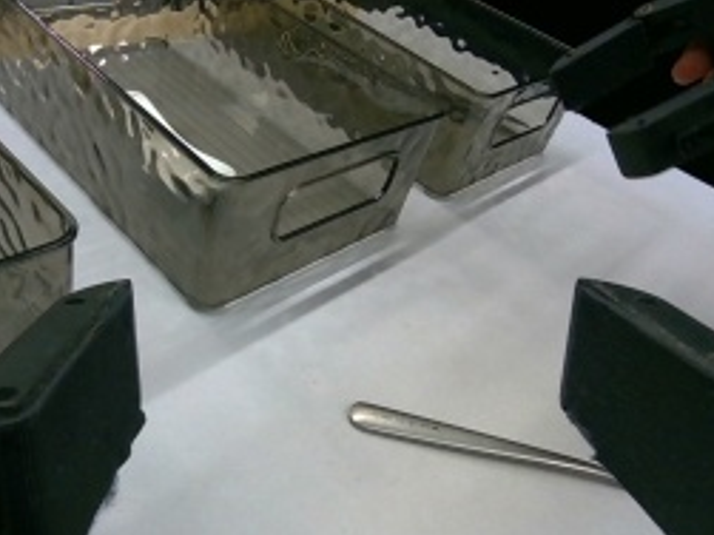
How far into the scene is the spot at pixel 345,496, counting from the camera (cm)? About 23.4 cm.
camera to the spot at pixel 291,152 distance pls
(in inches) The depth is 15.8 in.
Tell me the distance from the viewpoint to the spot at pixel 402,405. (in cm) Around 27.6 cm.
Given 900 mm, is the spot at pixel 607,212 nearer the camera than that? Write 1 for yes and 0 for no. 1
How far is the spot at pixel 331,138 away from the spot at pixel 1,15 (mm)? ~197 mm
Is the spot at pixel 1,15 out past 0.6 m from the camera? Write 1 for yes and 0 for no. 0
